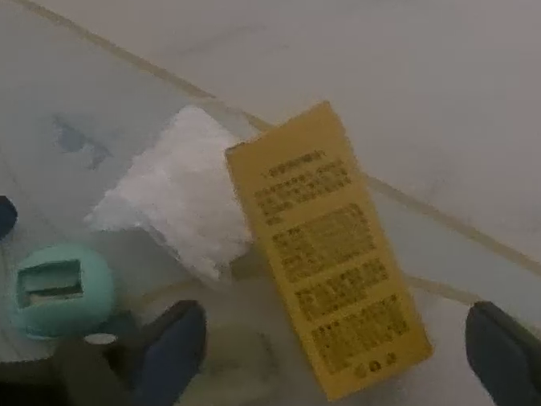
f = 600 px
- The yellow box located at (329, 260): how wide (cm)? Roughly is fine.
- 3 centimetres
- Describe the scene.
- A yellow box with printed text lies on a pale tiled surface next to a crumpled white item. A rounded teal object with a rectangular opening sits to the left. Dark, blurry gripper parts show along the bottom edge.
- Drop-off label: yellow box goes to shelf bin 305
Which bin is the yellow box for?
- Shelf bin 305.
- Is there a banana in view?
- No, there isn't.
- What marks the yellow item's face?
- It has several blocks of small dark printed text.
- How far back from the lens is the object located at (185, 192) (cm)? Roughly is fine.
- 18 centimetres
